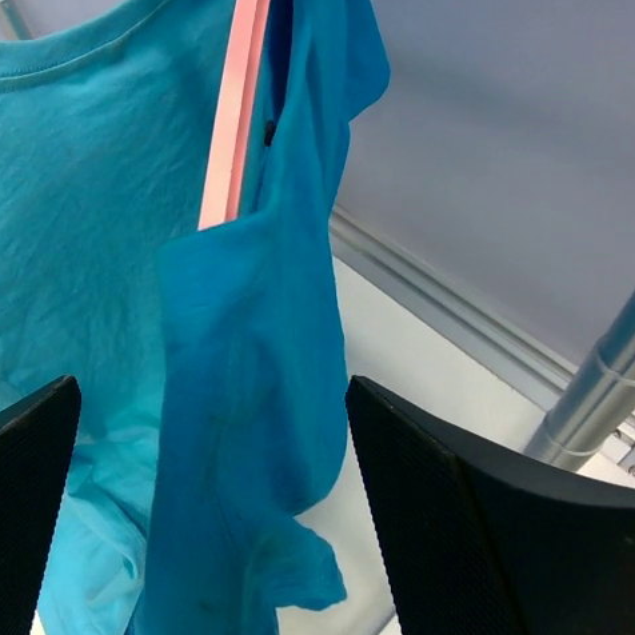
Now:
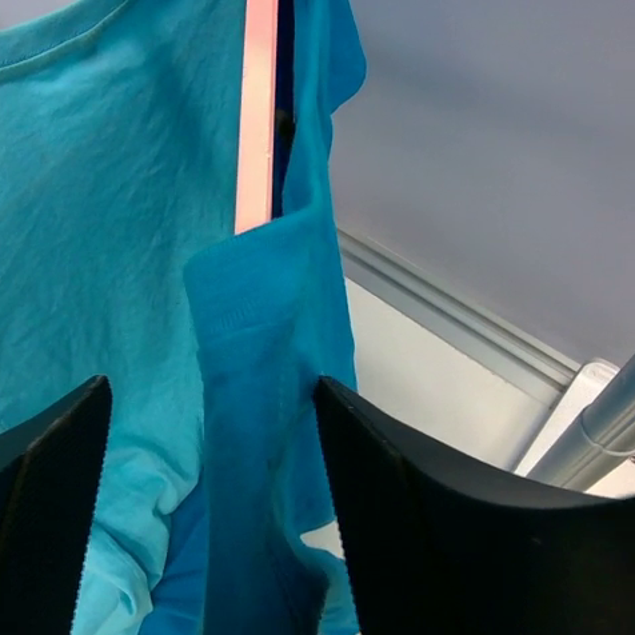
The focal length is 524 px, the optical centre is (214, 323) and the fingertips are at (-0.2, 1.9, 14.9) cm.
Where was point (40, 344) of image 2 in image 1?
[61, 322]
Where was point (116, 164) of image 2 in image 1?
[138, 161]
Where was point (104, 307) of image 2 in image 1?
[123, 292]
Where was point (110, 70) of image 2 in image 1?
[135, 74]
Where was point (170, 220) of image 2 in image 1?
[189, 214]
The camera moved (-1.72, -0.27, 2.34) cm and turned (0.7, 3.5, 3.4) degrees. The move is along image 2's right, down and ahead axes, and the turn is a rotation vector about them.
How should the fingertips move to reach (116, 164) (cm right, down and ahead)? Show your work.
In image 1: (138, 161)
Lens distortion: small
Without the rotation = (138, 161) rotated by (-0.7, -3.5, -3.4) degrees = (96, 172)
Shift in x = 96 − 116 = -20 px
Pixels from centre = 96 − 214 = -118 px
Depth = (focal length × move right − pixels from centre × move ahead) / shift = (524 × (-1.72) − (-118) × 2.34) / (-20) = (-901.28 − (-276.12)) / (-20) = -625.16 / (-20) = 31.3 cm
Right of the camera = (x − centre x) × depth / focal length = (116 − 214) × 31.3 / 524 = -5.9 cm
Down from the camera = (y − centre y) × depth / focal length = (164 − 323) × 31.3 / 524 = -9.5 cm
From the fingertips = (right, down, depth) − fingertips = (-5.9, -9.5, 31.3) − (-0.2, 1.9, 14.9) = (-5.7, -11.4, 16.4) cm
Between the fingers? no
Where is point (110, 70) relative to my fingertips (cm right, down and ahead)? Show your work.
In image 1: (135, 74)
Lens distortion: small
Without the rotation = (135, 74) rotated by (-0.7, -3.5, -3.4) degrees = (88, 85)
Shift in x = 88 − 110 = -22 px
Pixels from centre = 88 − 214 = -126 px
Depth = (focal length × move right − pixels from centre × move ahead) / shift = (524 × (-1.72) − (-126) × 2.34) / (-22) = (-901.28 − (-294.84)) / (-22) = -606.44 / (-22) = 27.6 cm
Right of the camera = (x − centre x) × depth / focal length = (110 − 214) × 27.6 / 524 = -5.5 cm
Down from the camera = (y − centre y) × depth / focal length = (70 − 323) × 27.6 / 524 = -13.3 cm
From the fingertips = (right, down, depth) − fingertips = (-5.5, -13.3, 27.6) − (-0.2, 1.9, 14.9) = (-5.3, -15.2, 12.7) cm
Between the fingers? no
